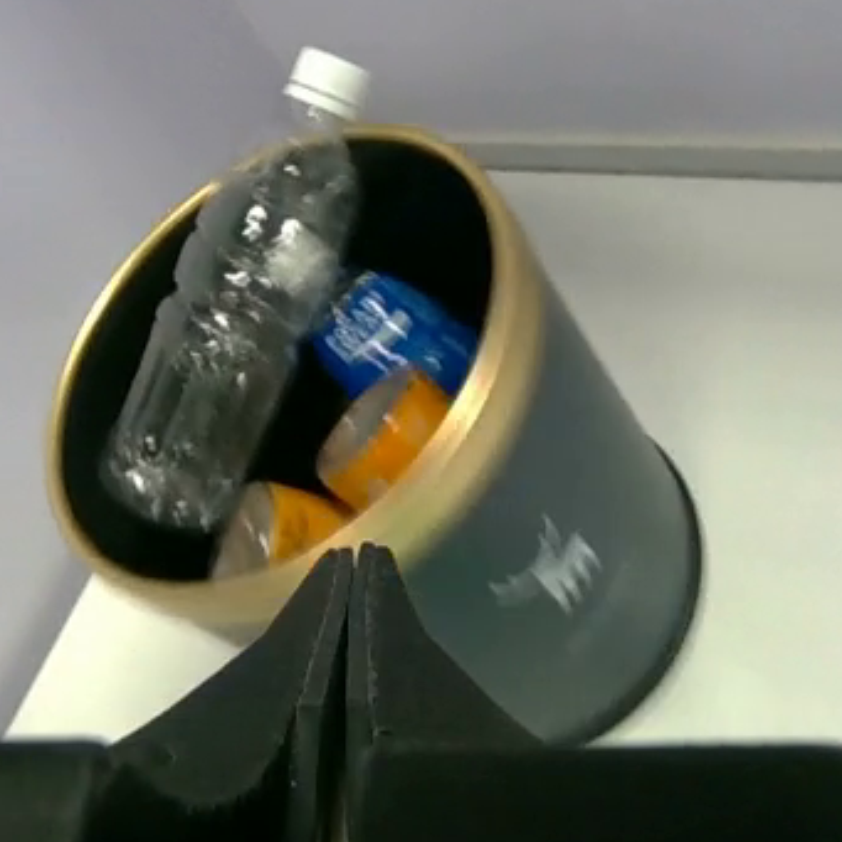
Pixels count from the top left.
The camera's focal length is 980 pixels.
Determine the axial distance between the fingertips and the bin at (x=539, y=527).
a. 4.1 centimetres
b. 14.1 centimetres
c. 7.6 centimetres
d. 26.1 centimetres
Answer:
b.
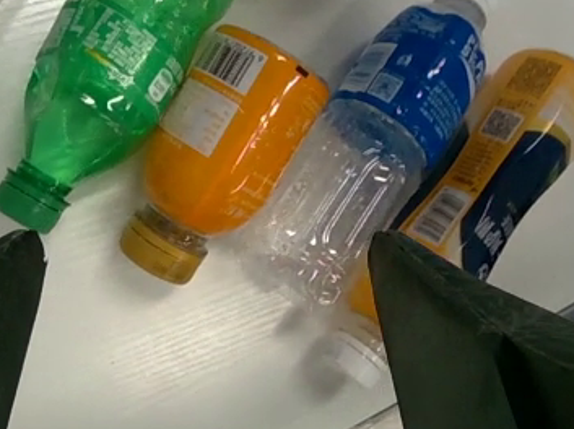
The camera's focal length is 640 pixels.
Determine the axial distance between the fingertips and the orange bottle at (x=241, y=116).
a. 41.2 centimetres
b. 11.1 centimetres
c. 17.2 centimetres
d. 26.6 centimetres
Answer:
b.
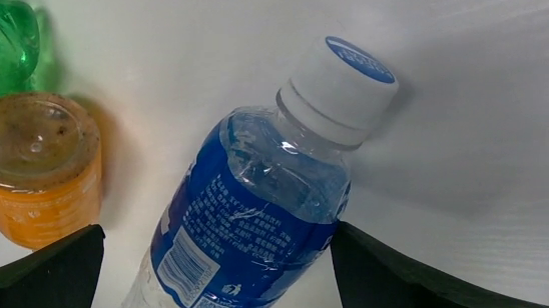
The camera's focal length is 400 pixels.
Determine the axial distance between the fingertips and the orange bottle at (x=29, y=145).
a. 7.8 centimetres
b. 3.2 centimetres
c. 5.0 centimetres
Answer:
c.
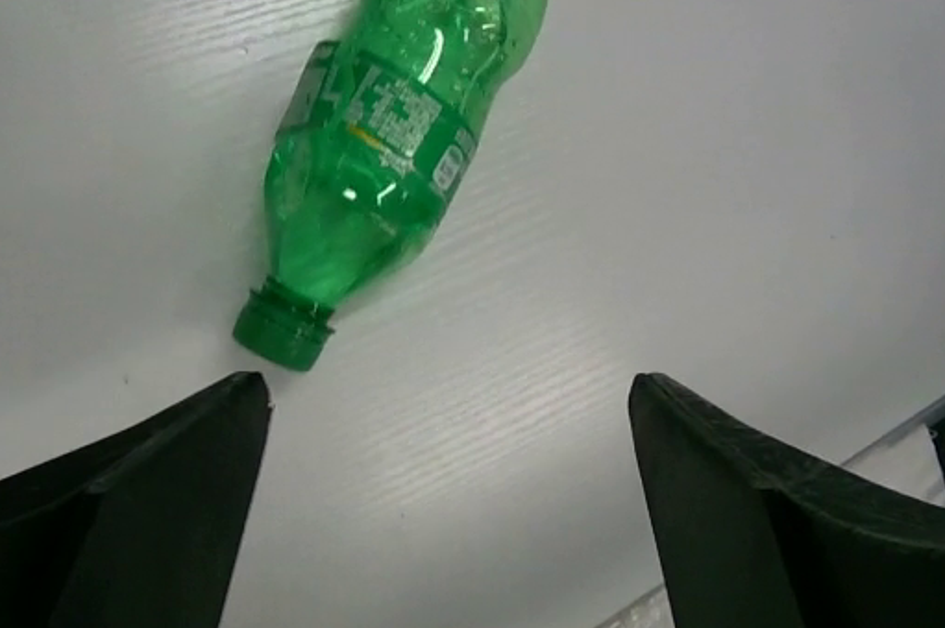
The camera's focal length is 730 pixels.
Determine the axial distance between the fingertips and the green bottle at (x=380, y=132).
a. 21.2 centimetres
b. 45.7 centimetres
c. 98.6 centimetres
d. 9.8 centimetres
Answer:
d.
